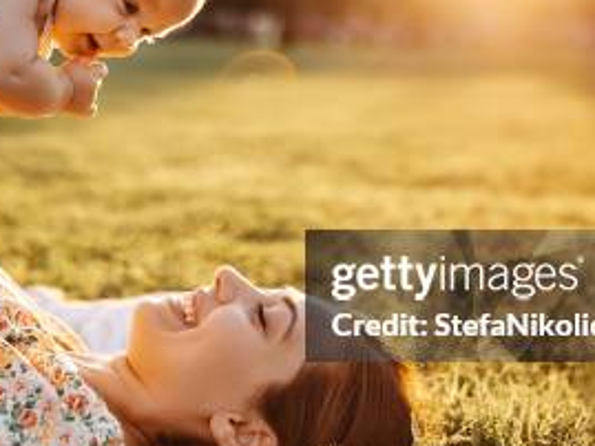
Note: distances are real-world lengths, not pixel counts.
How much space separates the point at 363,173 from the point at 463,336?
6.20 metres

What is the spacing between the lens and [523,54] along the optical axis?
6030cm

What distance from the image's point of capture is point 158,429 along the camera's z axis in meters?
2.43

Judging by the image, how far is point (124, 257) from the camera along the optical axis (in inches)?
211

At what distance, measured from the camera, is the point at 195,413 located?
2371 millimetres

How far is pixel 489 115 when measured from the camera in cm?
1768

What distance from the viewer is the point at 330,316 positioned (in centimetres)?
250

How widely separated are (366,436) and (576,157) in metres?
10.0

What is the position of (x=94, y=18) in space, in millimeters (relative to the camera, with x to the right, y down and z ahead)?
(-556, -560, 2423)

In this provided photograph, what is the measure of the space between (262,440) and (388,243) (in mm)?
3660

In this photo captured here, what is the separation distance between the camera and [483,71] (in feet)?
121

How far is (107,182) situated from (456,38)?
71.1 metres

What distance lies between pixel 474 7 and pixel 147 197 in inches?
3052

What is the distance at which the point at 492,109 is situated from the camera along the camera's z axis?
1923 cm

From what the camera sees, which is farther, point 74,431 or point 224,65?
point 224,65

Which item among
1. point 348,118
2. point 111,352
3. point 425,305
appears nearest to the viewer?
point 111,352

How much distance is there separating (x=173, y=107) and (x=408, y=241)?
489 inches

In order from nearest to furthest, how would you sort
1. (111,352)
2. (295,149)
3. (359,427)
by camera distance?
1. (359,427)
2. (111,352)
3. (295,149)

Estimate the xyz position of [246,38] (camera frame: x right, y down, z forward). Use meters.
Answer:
(-3.95, -14.40, 70.34)

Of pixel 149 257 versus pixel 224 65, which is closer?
pixel 149 257

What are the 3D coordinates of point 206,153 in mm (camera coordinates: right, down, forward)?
(-1100, -844, 10987)

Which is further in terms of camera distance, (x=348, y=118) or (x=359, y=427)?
(x=348, y=118)

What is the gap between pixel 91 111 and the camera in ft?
7.81
